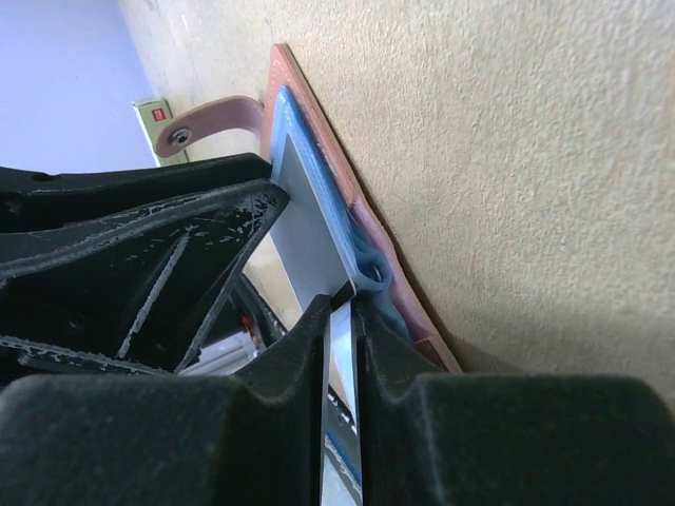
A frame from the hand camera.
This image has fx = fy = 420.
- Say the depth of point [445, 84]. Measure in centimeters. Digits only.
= 7
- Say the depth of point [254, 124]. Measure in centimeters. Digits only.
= 19
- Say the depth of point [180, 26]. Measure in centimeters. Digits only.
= 25
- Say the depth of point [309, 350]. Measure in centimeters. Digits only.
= 9
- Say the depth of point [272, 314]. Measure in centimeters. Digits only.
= 37
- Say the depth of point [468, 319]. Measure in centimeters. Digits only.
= 10
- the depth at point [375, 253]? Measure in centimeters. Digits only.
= 12
